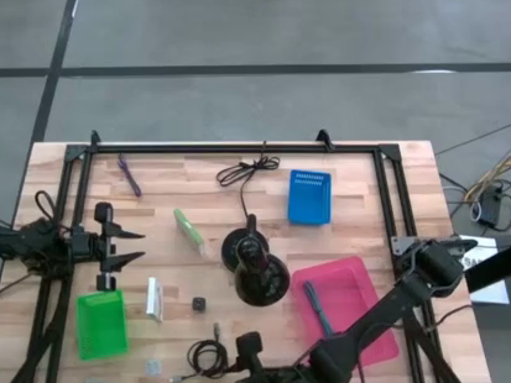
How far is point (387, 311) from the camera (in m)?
0.64
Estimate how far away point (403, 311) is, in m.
0.63
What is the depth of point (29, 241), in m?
0.76
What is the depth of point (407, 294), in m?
0.63
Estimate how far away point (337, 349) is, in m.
0.65
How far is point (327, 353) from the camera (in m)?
0.65
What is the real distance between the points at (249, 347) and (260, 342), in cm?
3.9
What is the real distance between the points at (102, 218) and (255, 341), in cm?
39.7
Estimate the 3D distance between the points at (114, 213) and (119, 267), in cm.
12.3
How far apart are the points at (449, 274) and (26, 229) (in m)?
0.77
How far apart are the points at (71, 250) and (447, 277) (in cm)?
70.7
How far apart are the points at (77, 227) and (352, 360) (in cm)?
55.5
